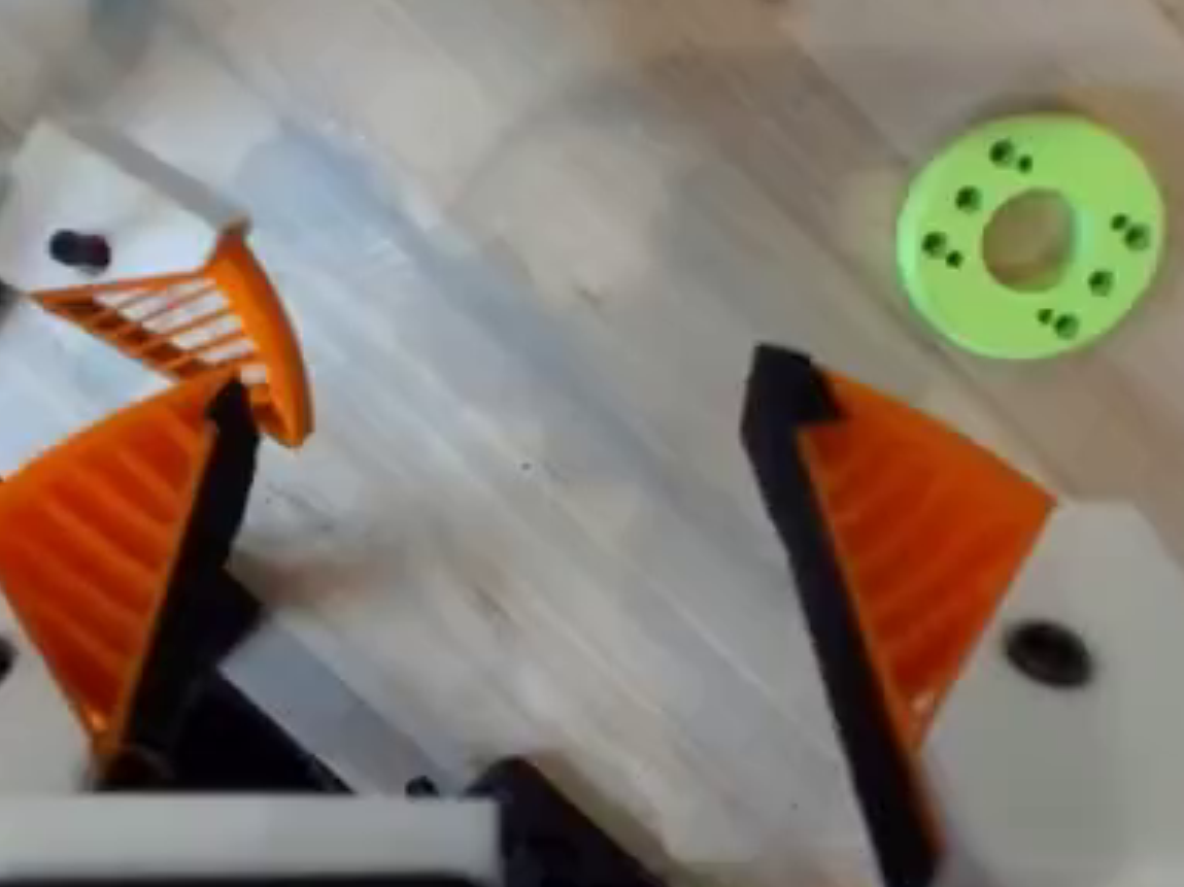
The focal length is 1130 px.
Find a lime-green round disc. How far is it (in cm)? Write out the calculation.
Pixel: (1030, 152)
Edges: (898, 236), (1163, 236)
Span in the image = 1163 - 898 = 265 px
True span: about 9.3 cm
Depth = focal length * true span / span in the image = 1130 * 9.3 / 265 = 39.7 cm
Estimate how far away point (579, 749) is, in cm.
49.4
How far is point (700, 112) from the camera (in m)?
0.43
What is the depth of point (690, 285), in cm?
44.7
